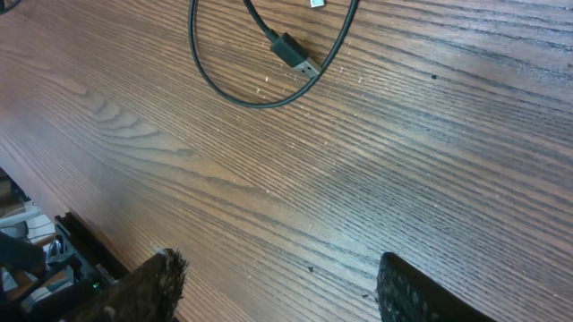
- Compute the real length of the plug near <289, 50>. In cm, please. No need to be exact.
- 3 centimeters
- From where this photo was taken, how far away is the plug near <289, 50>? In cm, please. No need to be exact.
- 16 centimeters
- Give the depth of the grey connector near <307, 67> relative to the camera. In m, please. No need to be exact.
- 0.17 meters
